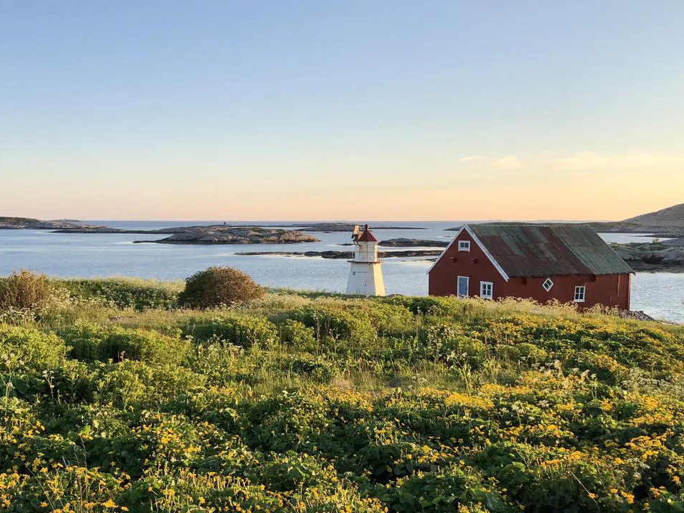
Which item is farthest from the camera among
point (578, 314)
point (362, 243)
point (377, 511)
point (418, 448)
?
point (362, 243)

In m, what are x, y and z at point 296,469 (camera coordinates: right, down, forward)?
(-0.46, 2.14, 5.28)

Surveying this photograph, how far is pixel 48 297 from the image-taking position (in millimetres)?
17260

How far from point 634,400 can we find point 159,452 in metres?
6.82

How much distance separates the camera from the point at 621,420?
7415mm

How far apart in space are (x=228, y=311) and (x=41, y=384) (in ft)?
31.3

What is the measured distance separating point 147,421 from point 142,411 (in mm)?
378

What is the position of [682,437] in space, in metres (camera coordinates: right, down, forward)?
(3.93, 2.10, 6.33)

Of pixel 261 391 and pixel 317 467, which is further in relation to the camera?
pixel 261 391

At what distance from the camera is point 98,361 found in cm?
869

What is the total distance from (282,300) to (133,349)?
35.9 ft

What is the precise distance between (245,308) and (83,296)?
752cm

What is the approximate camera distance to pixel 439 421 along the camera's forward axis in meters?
7.00

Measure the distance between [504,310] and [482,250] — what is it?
490 inches

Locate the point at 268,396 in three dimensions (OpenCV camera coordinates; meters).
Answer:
(-1.11, 2.13, 7.98)

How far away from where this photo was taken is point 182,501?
4.66 meters

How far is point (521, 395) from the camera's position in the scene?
8.11 metres

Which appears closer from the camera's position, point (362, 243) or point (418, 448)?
point (418, 448)

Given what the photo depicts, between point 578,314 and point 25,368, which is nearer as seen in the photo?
point 25,368

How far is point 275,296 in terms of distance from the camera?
22804mm

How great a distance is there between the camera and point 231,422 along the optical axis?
6961mm

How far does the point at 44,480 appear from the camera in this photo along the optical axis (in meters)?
5.11

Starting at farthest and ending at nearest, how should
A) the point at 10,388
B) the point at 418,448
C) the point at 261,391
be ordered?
the point at 261,391, the point at 10,388, the point at 418,448
